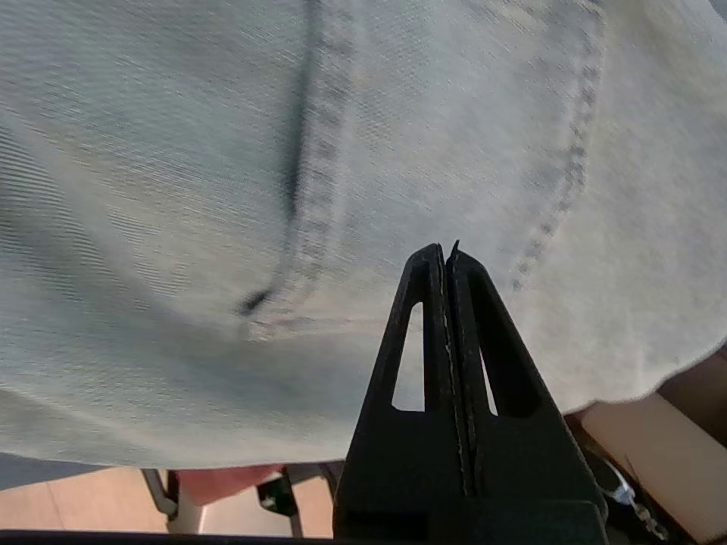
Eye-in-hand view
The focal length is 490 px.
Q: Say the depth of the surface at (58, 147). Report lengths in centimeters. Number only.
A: 11.1
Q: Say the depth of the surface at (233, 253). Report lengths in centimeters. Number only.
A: 14.1
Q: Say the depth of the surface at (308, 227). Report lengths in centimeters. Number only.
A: 14.7
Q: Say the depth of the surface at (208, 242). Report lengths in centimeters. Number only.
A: 13.6
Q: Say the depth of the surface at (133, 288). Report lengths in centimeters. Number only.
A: 14.0
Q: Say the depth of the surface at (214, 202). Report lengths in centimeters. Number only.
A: 13.0
